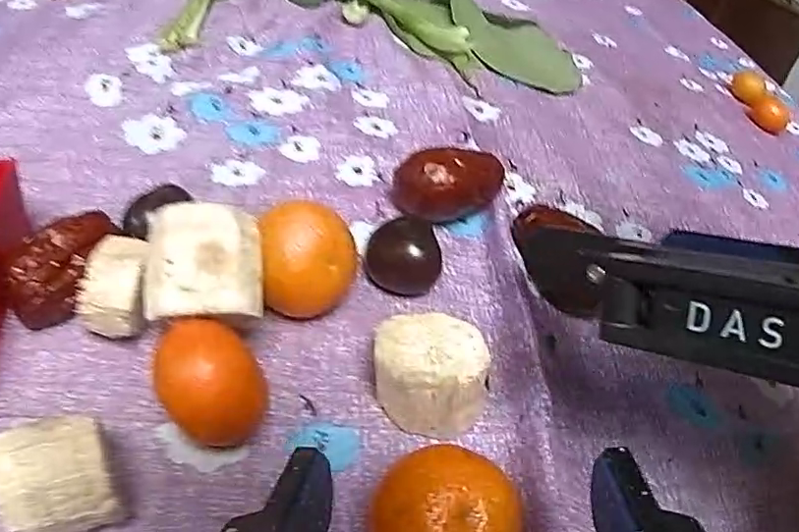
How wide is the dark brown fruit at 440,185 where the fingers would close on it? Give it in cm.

2.8cm

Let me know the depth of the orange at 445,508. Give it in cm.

13.1cm

